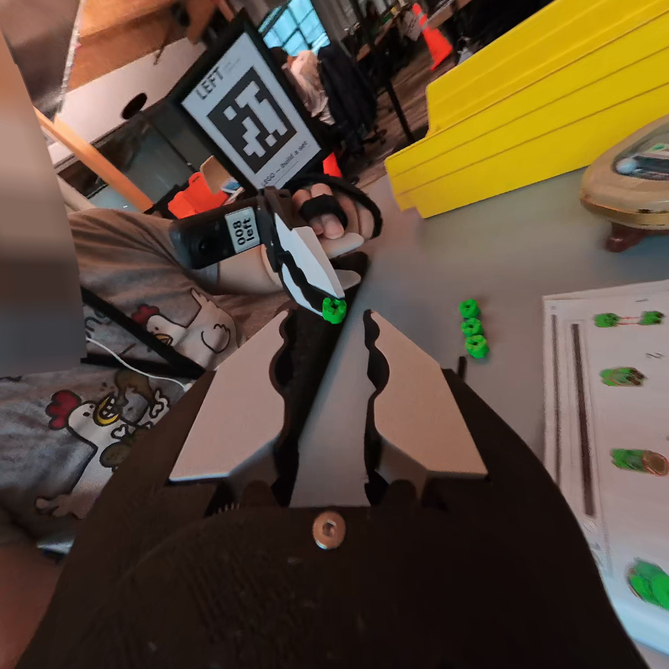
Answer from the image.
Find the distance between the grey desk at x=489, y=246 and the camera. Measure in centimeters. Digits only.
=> 29.8
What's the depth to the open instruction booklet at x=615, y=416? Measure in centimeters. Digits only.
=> 15.7
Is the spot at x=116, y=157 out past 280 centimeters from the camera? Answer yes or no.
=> Yes
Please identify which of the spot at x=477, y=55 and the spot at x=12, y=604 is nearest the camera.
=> spot at x=12, y=604
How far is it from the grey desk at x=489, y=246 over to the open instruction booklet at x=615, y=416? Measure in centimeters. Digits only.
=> 19.8
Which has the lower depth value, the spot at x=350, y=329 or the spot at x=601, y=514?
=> spot at x=601, y=514
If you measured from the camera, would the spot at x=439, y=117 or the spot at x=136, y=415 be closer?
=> spot at x=136, y=415
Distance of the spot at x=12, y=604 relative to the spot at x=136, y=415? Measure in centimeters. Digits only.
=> 14.3
